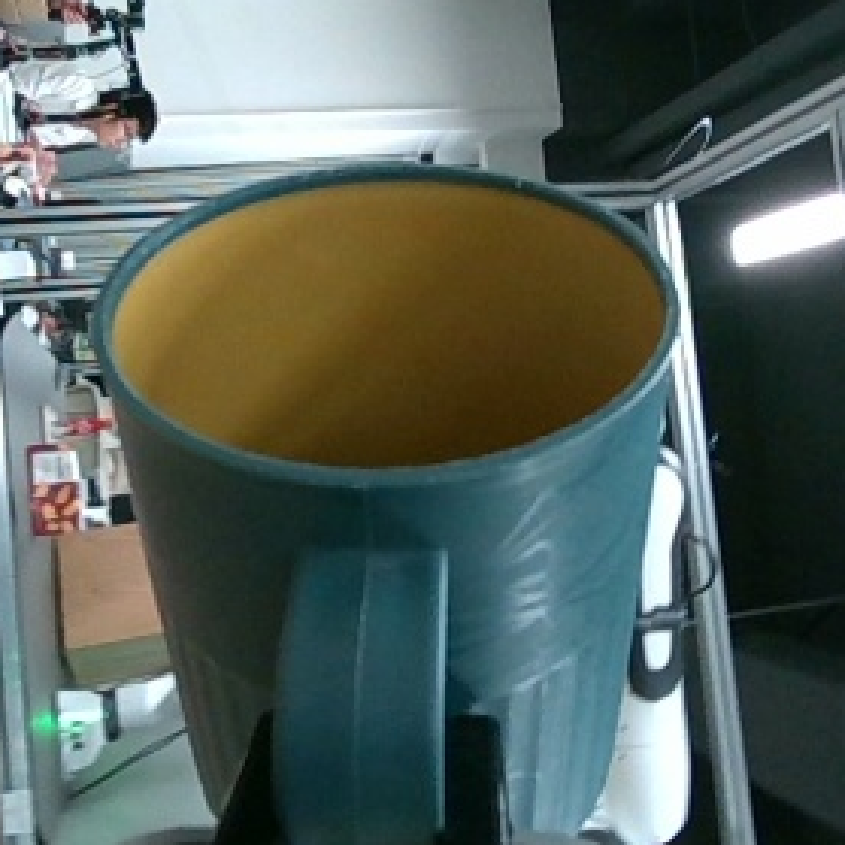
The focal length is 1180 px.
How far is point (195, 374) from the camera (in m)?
0.170
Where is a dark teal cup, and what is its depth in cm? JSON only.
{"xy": [389, 374], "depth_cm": 19.0}
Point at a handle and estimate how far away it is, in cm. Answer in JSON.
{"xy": [361, 652], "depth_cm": 11.9}
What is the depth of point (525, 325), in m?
0.183
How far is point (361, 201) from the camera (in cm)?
17.7
